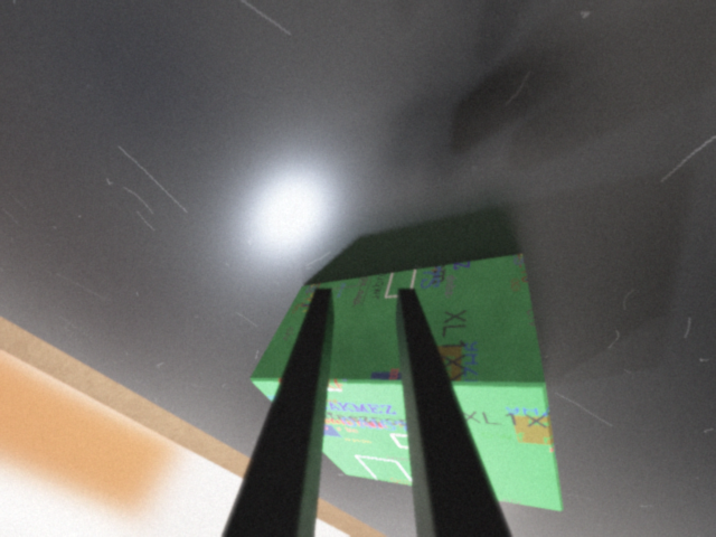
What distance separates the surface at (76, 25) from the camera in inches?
roughly 3.8 inches
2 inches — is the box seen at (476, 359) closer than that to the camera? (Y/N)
N
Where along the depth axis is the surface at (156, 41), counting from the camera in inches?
roughly 3.6 inches
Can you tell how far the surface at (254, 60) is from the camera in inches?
roughly 3.5 inches
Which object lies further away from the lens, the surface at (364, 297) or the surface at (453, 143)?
the surface at (364, 297)
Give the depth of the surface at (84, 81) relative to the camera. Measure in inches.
roughly 4.2 inches
